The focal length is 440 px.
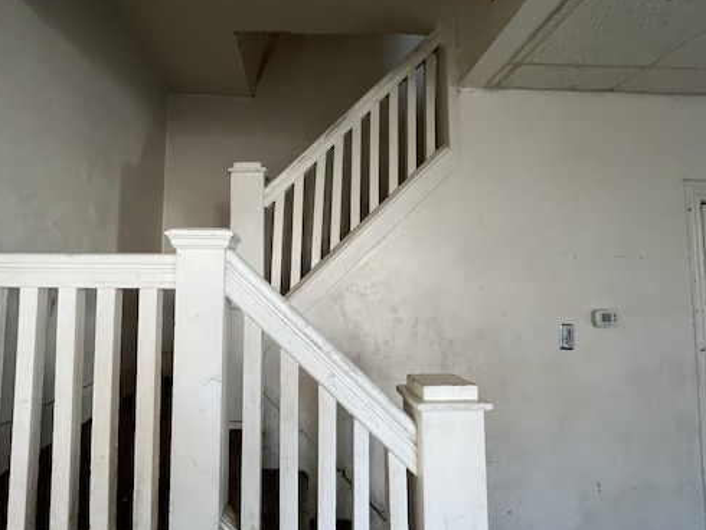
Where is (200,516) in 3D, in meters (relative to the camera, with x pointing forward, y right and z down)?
(1.11, -0.39, 0.64)

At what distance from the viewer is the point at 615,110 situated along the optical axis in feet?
8.19

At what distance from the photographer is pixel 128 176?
267 centimetres

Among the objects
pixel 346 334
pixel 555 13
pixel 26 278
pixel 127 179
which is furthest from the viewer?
pixel 127 179

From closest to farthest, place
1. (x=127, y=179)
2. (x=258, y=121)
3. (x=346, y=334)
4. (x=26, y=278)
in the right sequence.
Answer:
(x=26, y=278) → (x=346, y=334) → (x=127, y=179) → (x=258, y=121)

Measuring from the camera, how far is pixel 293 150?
3503 mm

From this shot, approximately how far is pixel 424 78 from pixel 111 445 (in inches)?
92.9

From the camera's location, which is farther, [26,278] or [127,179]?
[127,179]

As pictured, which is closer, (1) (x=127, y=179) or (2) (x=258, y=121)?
(1) (x=127, y=179)

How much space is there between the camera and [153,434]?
1161mm

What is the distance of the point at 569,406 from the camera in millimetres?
2342

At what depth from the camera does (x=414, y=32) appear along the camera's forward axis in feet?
8.64

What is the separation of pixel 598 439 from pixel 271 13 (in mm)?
2816

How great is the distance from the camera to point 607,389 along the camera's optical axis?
7.80 feet

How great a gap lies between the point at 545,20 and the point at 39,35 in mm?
2032

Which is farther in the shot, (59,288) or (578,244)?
(578,244)

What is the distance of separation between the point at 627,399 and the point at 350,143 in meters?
1.96

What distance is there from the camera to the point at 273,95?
352cm

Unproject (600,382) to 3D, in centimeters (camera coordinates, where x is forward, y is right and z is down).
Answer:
(237, 123, 59)

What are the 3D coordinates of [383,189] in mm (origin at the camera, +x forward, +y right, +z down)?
(2831, 184, -480)

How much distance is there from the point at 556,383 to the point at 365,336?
100cm

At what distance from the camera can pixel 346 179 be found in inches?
101

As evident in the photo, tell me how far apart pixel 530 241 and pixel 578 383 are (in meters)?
0.75
